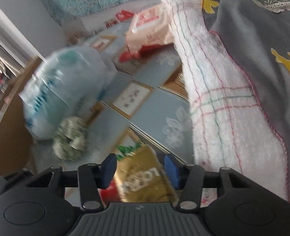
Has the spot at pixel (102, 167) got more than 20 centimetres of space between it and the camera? No.
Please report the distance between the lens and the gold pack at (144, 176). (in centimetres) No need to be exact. 16 centimetres.
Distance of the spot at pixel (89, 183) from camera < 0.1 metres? Yes.
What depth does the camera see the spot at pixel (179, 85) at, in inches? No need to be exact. 10 inches.
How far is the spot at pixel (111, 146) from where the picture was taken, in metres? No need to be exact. 0.25 metres.
